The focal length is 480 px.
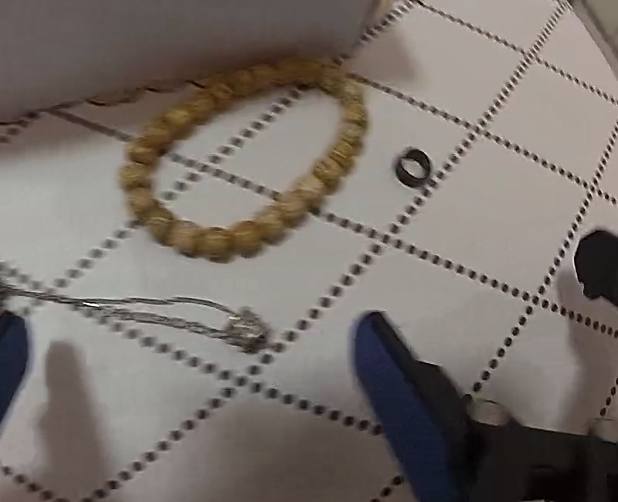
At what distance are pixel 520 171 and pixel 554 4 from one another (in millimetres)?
126

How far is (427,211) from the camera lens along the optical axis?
0.161 m

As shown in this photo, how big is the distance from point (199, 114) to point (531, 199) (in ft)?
0.427

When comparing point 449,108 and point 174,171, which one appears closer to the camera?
point 174,171

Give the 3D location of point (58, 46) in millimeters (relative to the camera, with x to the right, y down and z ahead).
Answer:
(-73, -61, 117)

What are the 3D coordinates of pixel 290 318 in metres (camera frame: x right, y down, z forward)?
(-0.005, 0.020, 0.142)

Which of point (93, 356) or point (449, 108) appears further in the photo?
point (449, 108)

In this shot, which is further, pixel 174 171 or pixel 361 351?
pixel 174 171

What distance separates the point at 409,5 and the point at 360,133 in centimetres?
8.1

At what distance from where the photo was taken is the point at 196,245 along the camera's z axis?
0.451 ft

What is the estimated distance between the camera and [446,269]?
0.514 feet

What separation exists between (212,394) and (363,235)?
0.223ft

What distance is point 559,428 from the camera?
0.149 meters

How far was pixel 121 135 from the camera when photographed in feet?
0.483

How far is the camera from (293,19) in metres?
0.143

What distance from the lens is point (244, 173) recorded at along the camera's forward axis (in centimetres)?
15.2

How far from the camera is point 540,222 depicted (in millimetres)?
170
